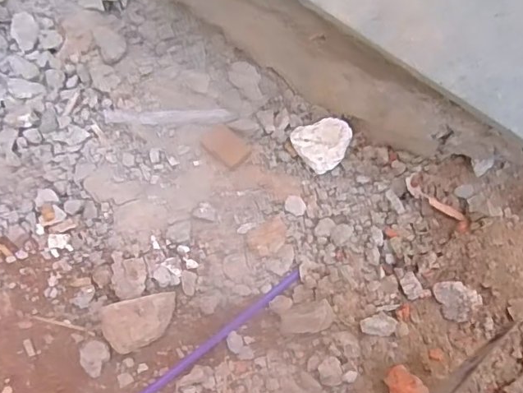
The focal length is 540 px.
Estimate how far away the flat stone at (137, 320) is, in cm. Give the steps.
Opposite edges: (100, 326), (174, 310)
True size ≈ 8.3 cm
Size in the image = √((174 − 100)² + (326 − 310)²) = 76 px
Distance = focal length × true size ÷ size in the image = 540 × 8.3 ÷ 76 = 59.0 cm
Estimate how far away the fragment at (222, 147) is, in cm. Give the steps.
Opposite edges: (207, 129), (244, 162)
True size ≈ 5.8 cm
Size in the image = √((244 − 207)² + (162 − 129)²) = 50 px
Distance = focal length × true size ÷ size in the image = 540 × 5.8 ÷ 50 = 62.6 cm
